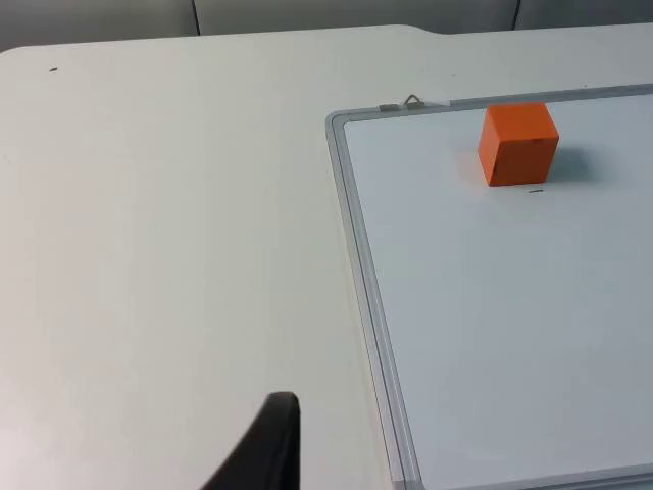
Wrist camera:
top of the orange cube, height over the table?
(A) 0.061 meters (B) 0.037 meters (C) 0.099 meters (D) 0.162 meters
(A) 0.061 meters
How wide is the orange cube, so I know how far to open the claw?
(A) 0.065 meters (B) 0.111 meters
(A) 0.065 meters
